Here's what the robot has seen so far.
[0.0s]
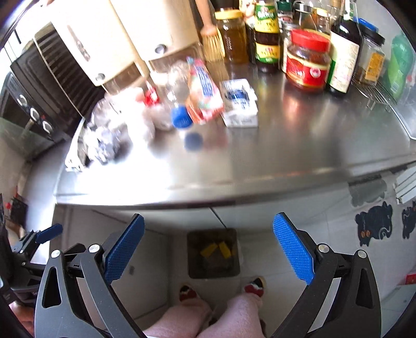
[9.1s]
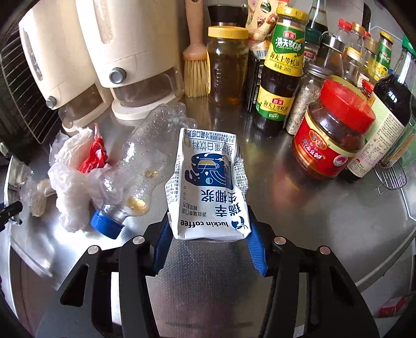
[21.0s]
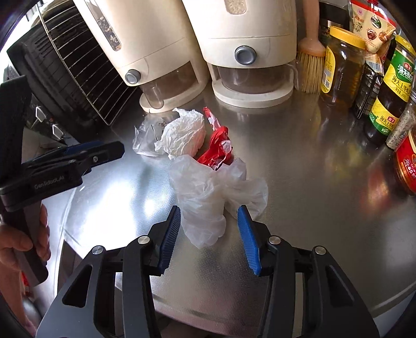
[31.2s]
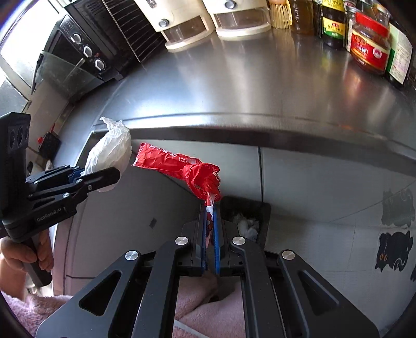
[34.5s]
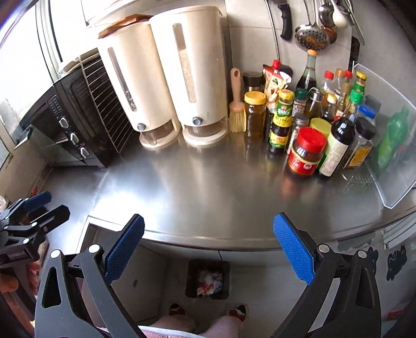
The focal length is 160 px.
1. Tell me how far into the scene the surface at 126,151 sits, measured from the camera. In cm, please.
53.0 cm
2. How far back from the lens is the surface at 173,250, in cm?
58.2 cm
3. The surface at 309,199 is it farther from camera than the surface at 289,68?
no
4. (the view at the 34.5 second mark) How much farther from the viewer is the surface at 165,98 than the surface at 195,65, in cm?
12.8 cm
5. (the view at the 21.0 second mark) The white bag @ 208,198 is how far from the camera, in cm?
12.5 cm
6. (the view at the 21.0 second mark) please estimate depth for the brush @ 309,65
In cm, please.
17.6 cm
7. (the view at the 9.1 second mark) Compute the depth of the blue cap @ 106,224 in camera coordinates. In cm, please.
11.2 cm
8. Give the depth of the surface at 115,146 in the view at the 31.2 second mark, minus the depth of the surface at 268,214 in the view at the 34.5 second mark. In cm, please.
-15.8 cm
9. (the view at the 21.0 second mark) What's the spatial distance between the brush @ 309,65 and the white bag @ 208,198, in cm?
25.8 cm
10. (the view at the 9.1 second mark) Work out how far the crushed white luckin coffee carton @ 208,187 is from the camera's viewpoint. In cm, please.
10.5 cm
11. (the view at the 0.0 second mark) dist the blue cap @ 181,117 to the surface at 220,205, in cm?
12.3 cm
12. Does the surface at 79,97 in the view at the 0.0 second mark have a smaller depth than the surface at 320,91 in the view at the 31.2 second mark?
no
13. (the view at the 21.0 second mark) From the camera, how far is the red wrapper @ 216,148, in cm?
18.1 cm
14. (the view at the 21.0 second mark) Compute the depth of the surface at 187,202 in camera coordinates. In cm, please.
12.5 cm
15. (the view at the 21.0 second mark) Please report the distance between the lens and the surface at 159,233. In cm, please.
8.2 cm
